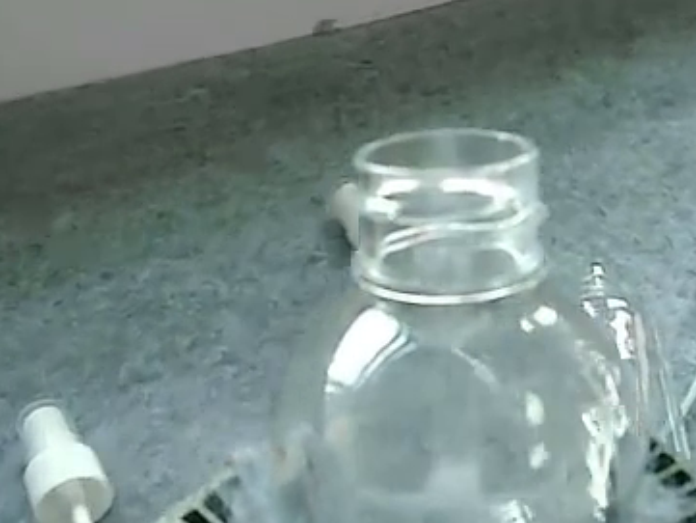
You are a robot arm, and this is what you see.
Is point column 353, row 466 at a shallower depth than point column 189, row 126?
yep

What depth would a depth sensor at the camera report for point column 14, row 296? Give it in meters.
I'd say 0.347m.

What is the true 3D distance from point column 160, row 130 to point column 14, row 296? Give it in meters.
Around 0.126m, point to point.

